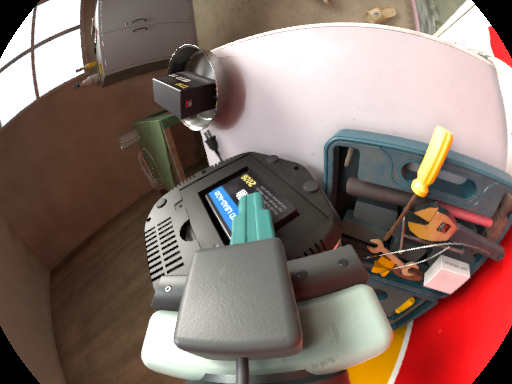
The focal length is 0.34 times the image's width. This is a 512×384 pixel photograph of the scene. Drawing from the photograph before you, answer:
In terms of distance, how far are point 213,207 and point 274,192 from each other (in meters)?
0.07

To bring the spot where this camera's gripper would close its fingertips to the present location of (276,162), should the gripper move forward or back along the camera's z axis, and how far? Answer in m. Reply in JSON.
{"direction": "forward", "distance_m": 0.065}

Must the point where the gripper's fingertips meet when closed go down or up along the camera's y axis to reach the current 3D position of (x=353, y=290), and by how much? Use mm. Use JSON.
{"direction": "down", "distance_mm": 22}

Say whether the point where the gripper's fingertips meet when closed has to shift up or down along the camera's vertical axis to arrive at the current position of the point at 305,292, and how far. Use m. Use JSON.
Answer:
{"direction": "down", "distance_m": 0.024}

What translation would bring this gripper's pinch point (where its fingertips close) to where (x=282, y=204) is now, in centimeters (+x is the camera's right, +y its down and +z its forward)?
(2.8, -0.1, 1.2)

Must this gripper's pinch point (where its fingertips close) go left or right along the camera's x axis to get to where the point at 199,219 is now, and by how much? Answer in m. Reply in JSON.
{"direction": "left", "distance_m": 0.060}

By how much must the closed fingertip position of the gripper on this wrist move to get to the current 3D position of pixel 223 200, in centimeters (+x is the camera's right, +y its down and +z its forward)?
(-3.5, -0.3, 3.9)

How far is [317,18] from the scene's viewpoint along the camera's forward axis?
0.59 metres

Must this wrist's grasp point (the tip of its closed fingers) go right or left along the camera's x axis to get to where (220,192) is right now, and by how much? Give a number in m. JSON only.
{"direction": "left", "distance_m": 0.041}

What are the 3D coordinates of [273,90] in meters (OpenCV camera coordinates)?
(0.022, -0.129, 0.195)

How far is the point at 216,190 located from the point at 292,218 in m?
0.10

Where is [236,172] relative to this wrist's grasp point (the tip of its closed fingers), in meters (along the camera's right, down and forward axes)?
(-0.024, -0.039, 0.075)

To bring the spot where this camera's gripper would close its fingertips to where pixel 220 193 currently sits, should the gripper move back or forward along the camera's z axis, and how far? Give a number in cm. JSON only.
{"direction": "forward", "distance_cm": 5.1}

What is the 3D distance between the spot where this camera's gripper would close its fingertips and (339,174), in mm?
116

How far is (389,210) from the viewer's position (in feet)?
0.50

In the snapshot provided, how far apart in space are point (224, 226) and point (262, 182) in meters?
0.07

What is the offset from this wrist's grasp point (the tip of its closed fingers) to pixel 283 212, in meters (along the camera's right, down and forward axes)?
(0.028, 0.006, 0.004)

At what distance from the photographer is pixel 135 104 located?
4.286 feet

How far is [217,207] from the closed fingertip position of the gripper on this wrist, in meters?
0.05

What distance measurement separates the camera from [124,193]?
4.954ft
